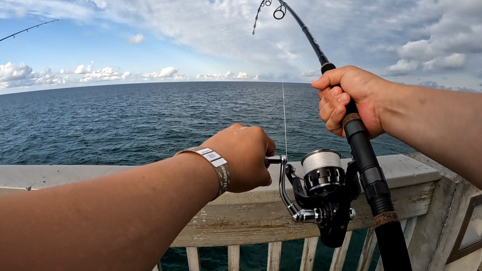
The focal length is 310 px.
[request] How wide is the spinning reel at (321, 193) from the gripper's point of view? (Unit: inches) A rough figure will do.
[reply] Close to 5 in.
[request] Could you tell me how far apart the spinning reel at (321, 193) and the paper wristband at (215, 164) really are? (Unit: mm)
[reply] Looks like 211 mm.
